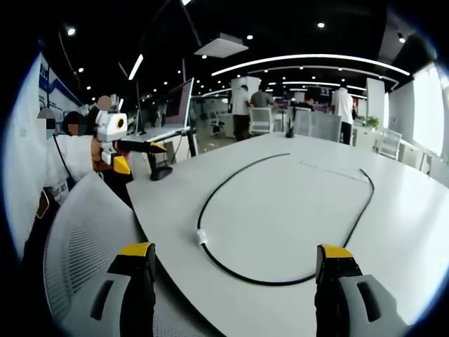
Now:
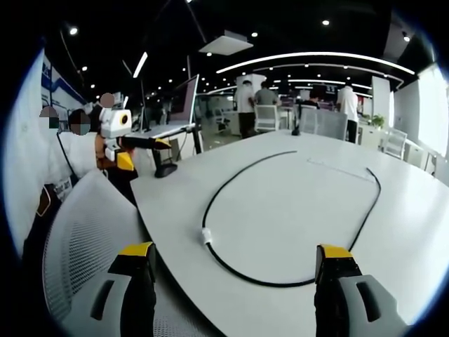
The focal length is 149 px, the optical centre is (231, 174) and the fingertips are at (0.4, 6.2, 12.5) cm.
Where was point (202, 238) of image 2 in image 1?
[197, 239]
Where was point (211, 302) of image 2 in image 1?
[208, 301]
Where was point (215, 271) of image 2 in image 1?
[210, 271]
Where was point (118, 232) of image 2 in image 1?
[115, 234]
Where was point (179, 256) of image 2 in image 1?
[176, 257]
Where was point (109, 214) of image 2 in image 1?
[106, 216]
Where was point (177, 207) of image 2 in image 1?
[172, 209]
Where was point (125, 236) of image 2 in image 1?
[123, 238]
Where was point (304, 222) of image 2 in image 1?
[298, 223]
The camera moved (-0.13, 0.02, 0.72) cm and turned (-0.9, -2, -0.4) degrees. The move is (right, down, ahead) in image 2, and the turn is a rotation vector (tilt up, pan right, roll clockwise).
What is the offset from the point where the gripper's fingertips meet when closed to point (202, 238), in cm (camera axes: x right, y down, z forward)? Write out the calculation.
Same point in image 1: (197, 239)
Lens distortion: small
With the camera's turn undone = (197, 239) rotated by (0.9, 2, 0.4) degrees = (202, 236)
Shift in y = 236 − 238 = -2 px, too small to triangulate
Depth ≈ 25.2 cm
Right of the camera ≈ -5.2 cm
Down from the camera ≈ 11.7 cm
From the fingertips = (right, down, depth) − fingertips = (-5.2, 11.7, 25.2) − (0.4, 6.2, 12.5) = (-5.6, 5.5, 12.7) cm
Between the fingers? no
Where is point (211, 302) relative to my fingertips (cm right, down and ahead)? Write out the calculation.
Same point in image 1: (208, 301)
Lens distortion: too large to triangulate
Depth ≈ 14.2 cm
Right of the camera ≈ -2.6 cm
Down from the camera ≈ 16.9 cm
From the fingertips = (right, down, depth) − fingertips = (-2.6, 16.9, 14.2) − (0.4, 6.2, 12.5) = (-3.0, 10.7, 1.7) cm
Between the fingers? no
